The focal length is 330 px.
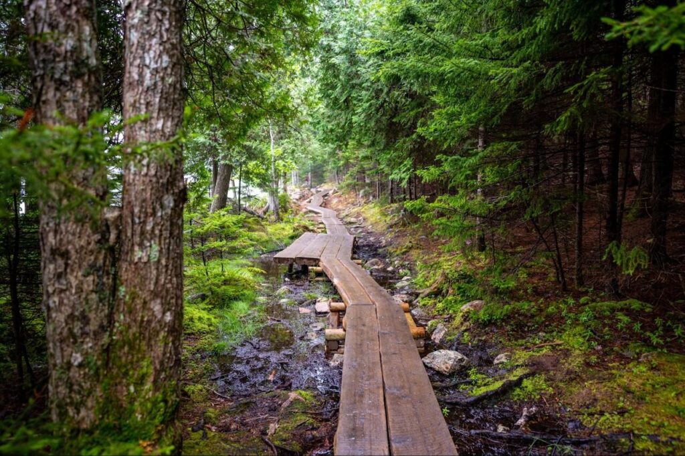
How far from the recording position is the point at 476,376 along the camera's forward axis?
4.82m

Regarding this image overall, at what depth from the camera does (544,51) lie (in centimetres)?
458

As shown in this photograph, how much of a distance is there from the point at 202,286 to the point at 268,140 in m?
12.9

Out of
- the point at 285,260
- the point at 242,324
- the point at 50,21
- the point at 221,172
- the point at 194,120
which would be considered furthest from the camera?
the point at 221,172

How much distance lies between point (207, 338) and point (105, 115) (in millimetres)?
4121

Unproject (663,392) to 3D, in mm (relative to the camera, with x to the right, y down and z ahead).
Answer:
(3448, 1769, 3561)

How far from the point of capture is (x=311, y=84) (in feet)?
59.7

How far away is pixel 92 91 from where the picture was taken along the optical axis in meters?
2.32

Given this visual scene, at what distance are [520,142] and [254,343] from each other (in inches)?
228

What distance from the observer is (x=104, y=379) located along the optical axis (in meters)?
2.44

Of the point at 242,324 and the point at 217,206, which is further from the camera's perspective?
the point at 217,206

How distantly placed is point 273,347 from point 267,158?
12422mm

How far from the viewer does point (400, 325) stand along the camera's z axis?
5.72 m

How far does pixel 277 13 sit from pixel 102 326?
517 cm

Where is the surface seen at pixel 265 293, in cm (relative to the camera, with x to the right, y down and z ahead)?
(-215, 183, 924)

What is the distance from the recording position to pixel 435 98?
661 centimetres

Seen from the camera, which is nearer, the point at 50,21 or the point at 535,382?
the point at 50,21

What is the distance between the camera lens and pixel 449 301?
751cm

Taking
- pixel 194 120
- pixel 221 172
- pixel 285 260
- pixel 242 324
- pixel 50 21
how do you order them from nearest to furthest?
1. pixel 50 21
2. pixel 194 120
3. pixel 242 324
4. pixel 285 260
5. pixel 221 172

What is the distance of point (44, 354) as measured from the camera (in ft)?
12.6

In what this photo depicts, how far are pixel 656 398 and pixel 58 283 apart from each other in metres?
5.63

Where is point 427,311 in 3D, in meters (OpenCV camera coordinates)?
(1.96, 1.93, 7.68)

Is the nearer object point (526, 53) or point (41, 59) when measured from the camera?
point (41, 59)
